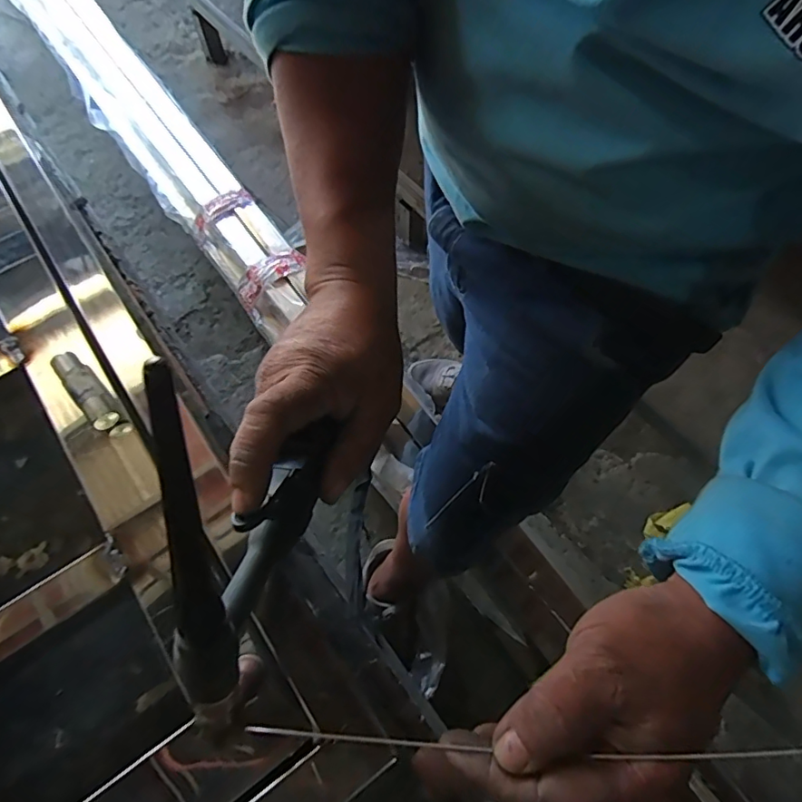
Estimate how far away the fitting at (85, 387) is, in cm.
30.0
